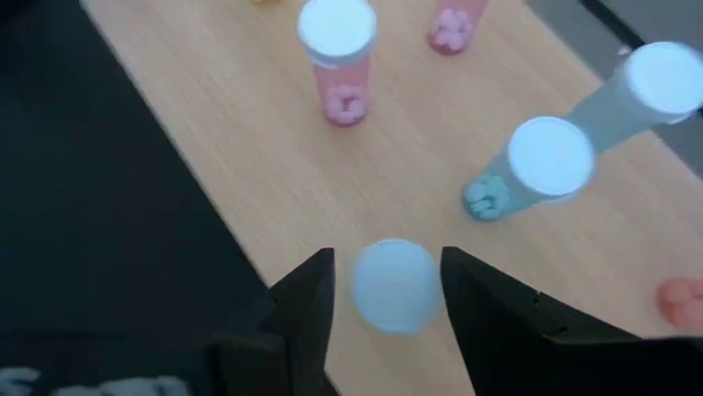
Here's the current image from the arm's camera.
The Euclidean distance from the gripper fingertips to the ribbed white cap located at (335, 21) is 81mm.
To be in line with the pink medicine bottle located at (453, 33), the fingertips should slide 39mm right.
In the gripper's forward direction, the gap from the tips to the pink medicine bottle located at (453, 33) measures 99mm.
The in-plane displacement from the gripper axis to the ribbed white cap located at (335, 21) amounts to 17mm left and 70mm up.
